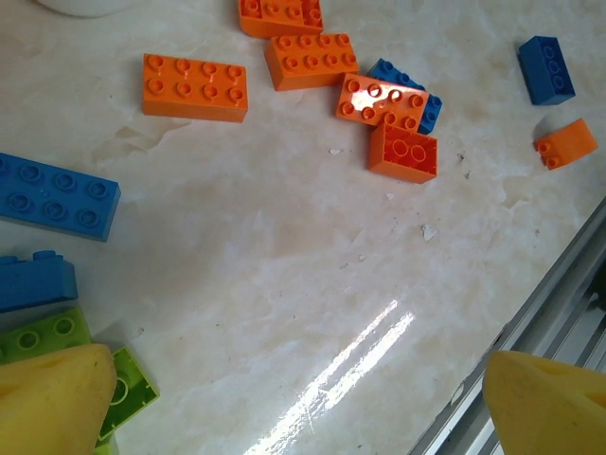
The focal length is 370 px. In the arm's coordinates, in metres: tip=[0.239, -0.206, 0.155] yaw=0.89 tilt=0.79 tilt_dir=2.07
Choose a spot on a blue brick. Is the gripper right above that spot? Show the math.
Blue brick: at (47, 196)
Where the gripper would land: (215, 345)
Error right in the image ≈ -0.093 m
Error up in the image ≈ 0.075 m
Image right, in the arm's axes = (cos(yaw), sin(yaw)) = (cos(0.89), sin(0.89)) = (0.629, 0.777)
Image up, in the arm's axes = (-sin(yaw), cos(yaw)) = (-0.777, 0.629)
Move = error right · image right + error up · image up = -0.093 · (0.629, 0.777) + 0.075 · (-0.777, 0.629) = (-0.117, -0.025) m
Target = tip + move = (0.239, -0.206) + (-0.117, -0.025) = (0.122, -0.231) m
Distance to move = √((-0.117)² + (-0.025)²) = 0.120 m
Lined up (within 0.02 m)? 0.120 ≥ 0.02, so no
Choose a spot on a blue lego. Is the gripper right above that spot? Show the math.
Blue lego: at (540, 56)
Where the gripper would land: (215, 345)
Error right in the image ≈ 0.286 m
Error up in the image ≈ 0.263 m
Image right, in the arm's axes = (cos(yaw), sin(yaw)) = (cos(0.89), sin(0.89)) = (0.629, 0.777)
Image up, in the arm's axes = (-sin(yaw), cos(yaw)) = (-0.777, 0.629)
Move = error right · image right + error up · image up = 0.286 · (0.629, 0.777) + 0.263 · (-0.777, 0.629) = (-0.024, 0.388) m
Target = tip + move = (0.239, -0.206) + (-0.024, 0.388) = (0.215, 0.182) m
Distance to move = √((-0.024)² + 0.388²) = 0.389 m
Lined up (within 0.02 m)? 0.389 ≥ 0.02, so no
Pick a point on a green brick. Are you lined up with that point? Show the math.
Green brick: at (62, 331)
Where the gripper would land: (215, 345)
Error right in the image ≈ -0.080 m
Error up in the image ≈ 0.008 m
Image right, in the arm's axes = (cos(yaw), sin(yaw)) = (cos(0.89), sin(0.89)) = (0.629, 0.777)
Image up, in the arm's axes = (-sin(yaw), cos(yaw)) = (-0.777, 0.629)
Move = error right · image right + error up · image up = -0.080 · (0.629, 0.777) + 0.008 · (-0.777, 0.629) = (-0.057, -0.057) m
Target = tip + move = (0.239, -0.206) + (-0.057, -0.057) = (0.182, -0.263) m
Distance to move = √((-0.057)² + (-0.057)²) = 0.081 m
Lined up (within 0.02 m)? 0.081 ≥ 0.02, so no
